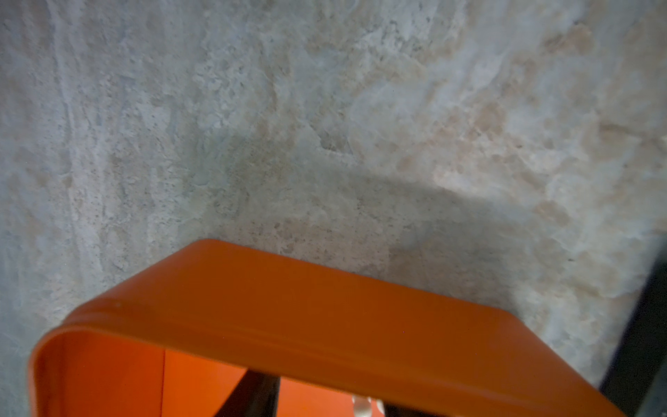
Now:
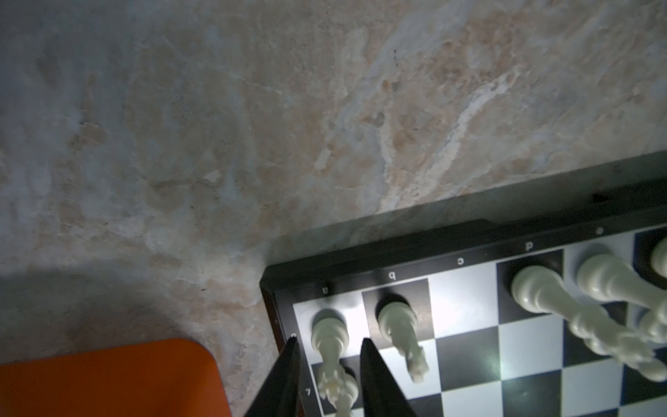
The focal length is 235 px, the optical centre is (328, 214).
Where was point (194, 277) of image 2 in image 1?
[570, 243]
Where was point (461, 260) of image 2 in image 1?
out of view
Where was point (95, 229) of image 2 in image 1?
[503, 148]
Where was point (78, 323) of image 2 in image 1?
[411, 243]
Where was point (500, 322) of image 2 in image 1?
out of view
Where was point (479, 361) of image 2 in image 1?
out of view
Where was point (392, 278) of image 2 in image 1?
out of view
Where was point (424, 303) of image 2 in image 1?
out of view
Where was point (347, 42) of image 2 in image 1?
out of view
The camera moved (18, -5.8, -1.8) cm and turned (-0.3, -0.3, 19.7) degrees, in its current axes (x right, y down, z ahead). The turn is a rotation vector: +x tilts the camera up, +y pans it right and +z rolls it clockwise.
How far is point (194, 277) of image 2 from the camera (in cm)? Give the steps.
In image 1: (570, 243)
Lens distortion: small
Without the rotation = (570, 243) rotated by (0.3, 0.3, -19.7) degrees = (568, 158)
Shift in x = 568 − 194 = 374 px
Pixels from centre = 568 − 328 = 240 px
Depth = (focal length × move right − pixels from centre × move ahead) ÷ shift = (235 × 18 − 240 × (-1.8)) ÷ 374 = (4230 − (-432)) ÷ 374 = 4662 ÷ 374 = 12.5 cm
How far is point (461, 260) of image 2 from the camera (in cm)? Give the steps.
In image 1: out of view, so can't triangulate
Depth by eye ≈ 10.7 cm
